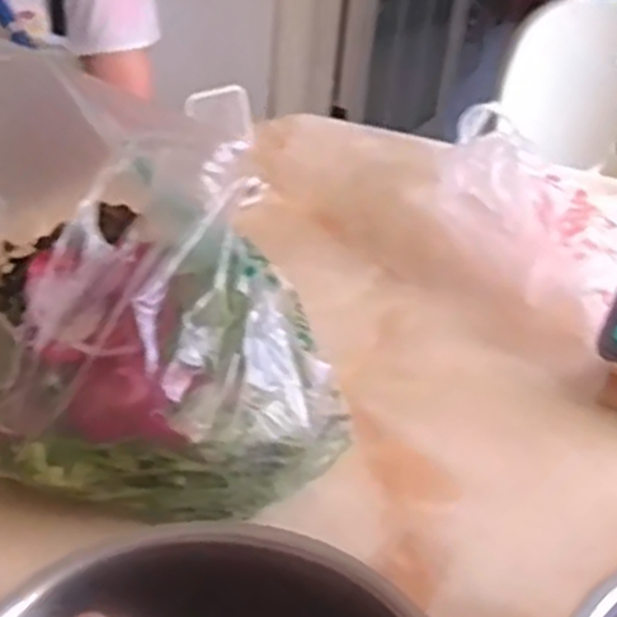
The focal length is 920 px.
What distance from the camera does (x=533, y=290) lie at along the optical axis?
765 mm

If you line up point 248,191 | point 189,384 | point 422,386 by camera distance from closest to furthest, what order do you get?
point 189,384, point 422,386, point 248,191

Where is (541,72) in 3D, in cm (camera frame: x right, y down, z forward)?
(33.5, -33.2, 138.3)

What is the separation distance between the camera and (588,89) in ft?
4.478

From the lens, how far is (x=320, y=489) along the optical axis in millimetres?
586

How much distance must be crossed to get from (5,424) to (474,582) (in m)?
0.294

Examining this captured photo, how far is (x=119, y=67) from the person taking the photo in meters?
1.827

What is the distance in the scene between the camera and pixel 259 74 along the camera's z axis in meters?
2.112

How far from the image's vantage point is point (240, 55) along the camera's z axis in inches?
83.52

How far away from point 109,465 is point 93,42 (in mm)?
1412

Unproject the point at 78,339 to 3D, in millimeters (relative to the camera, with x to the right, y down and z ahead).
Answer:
(-135, 19, 542)

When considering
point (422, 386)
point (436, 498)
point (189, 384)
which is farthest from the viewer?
point (422, 386)

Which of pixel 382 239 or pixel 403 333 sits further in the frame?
pixel 382 239

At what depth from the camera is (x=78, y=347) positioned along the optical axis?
53.6cm

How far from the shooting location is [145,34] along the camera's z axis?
181.2 cm

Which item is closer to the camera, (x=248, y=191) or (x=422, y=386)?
(x=422, y=386)

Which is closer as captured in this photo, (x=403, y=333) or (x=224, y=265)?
(x=224, y=265)

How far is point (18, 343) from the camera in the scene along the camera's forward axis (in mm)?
526

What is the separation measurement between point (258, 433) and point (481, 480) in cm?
17.3

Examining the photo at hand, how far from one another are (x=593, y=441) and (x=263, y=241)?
351mm

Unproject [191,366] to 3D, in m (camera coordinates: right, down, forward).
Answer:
(-0.067, 0.034, 0.521)

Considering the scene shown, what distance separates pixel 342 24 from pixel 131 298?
1935 mm

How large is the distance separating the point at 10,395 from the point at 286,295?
0.201 m
